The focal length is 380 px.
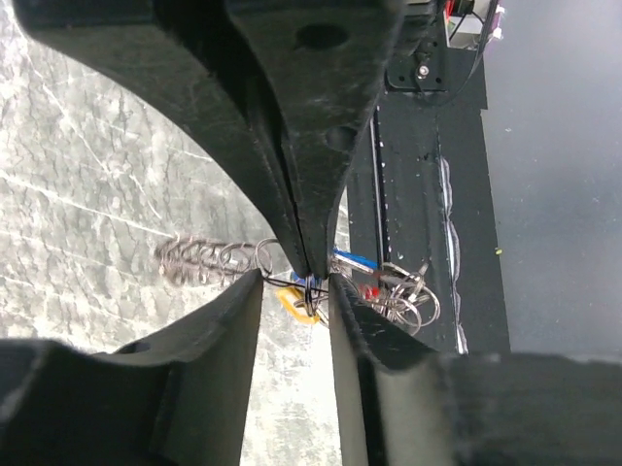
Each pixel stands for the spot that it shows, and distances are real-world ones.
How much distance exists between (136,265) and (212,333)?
26.6 cm

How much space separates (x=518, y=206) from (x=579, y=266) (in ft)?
0.306

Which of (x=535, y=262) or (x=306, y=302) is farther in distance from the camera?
(x=535, y=262)

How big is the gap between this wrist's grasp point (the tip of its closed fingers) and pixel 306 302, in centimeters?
1.6

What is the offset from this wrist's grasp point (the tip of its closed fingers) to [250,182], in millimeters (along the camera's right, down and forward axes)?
(-10, -32, -50)

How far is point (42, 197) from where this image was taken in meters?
0.313

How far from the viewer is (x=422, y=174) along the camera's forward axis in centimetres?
37.6

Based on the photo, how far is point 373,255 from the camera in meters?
0.362

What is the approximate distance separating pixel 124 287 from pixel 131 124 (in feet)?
0.468

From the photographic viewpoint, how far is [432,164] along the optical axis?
1.245ft

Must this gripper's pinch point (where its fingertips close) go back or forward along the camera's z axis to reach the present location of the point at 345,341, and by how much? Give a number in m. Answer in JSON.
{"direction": "back", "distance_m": 0.059}

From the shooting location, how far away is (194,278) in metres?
0.327

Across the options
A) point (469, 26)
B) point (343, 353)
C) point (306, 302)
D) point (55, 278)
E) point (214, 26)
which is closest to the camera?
point (214, 26)

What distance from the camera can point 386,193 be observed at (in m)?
0.369

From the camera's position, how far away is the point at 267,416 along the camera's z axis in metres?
0.325

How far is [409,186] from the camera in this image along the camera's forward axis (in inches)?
14.69

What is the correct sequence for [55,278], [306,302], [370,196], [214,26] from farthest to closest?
[370,196] > [55,278] > [306,302] > [214,26]

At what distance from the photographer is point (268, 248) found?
1.123 ft

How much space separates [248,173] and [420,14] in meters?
0.055

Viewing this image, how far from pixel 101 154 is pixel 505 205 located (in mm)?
388

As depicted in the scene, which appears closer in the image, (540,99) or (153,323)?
(153,323)

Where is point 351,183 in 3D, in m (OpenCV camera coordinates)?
(0.040, -0.049, 0.366)

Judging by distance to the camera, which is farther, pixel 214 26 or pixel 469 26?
pixel 469 26

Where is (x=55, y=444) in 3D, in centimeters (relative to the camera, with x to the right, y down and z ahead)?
(-2.5, 2.1, 3.7)

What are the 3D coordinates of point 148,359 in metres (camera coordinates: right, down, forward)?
(-0.027, 0.021, 0.064)

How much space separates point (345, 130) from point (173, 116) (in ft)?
0.115

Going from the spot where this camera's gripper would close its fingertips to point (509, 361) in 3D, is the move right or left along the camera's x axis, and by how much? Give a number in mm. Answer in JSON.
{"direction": "right", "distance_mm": 23}
